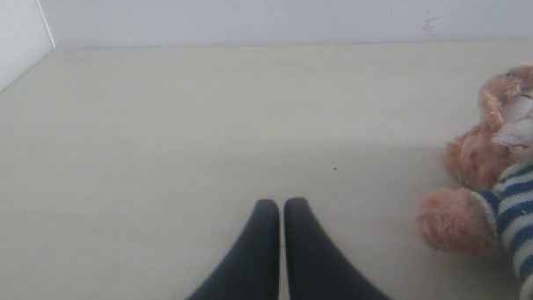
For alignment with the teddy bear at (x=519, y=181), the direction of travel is right.
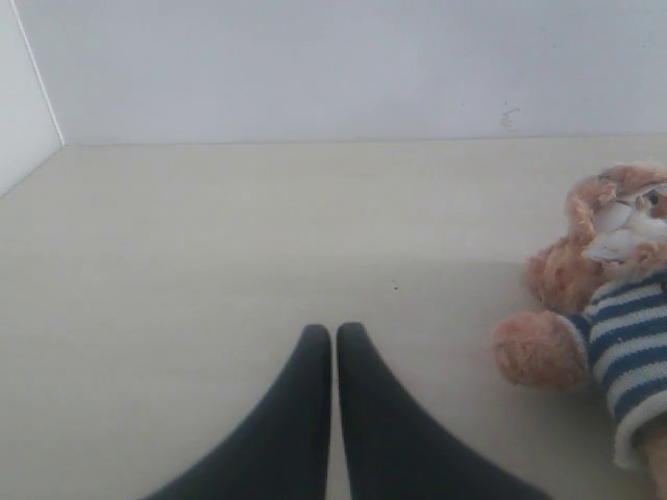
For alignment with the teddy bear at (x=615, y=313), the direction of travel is right.
